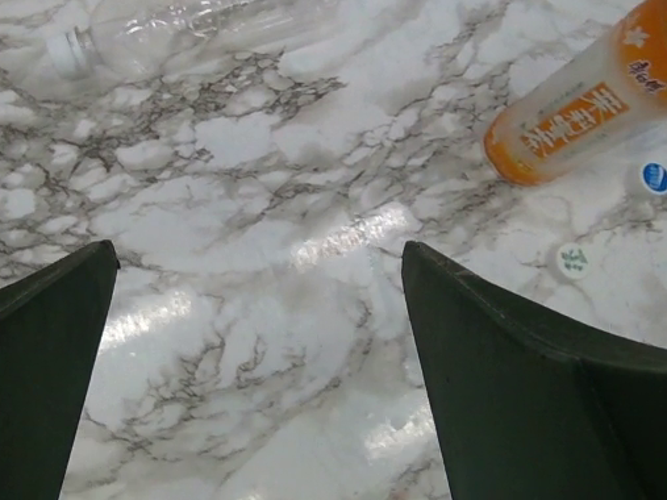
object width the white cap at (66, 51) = 22 mm
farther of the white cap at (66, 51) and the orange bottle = The white cap
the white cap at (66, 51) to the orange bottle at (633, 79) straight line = 336 mm
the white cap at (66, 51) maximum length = 31 mm
